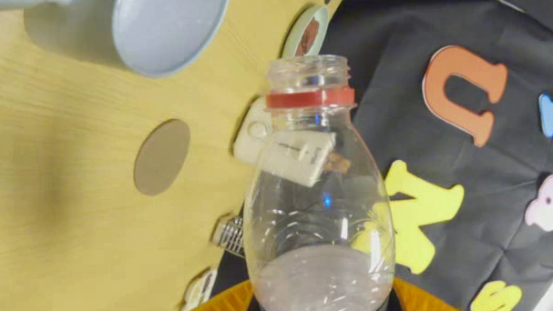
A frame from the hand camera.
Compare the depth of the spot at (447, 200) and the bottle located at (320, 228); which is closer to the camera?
The bottle located at (320, 228)
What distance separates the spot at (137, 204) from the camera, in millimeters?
360mm
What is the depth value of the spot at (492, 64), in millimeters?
815mm
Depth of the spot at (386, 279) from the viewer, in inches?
4.1in
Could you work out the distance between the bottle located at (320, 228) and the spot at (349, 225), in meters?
0.010m
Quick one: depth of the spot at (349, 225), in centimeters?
10.0cm
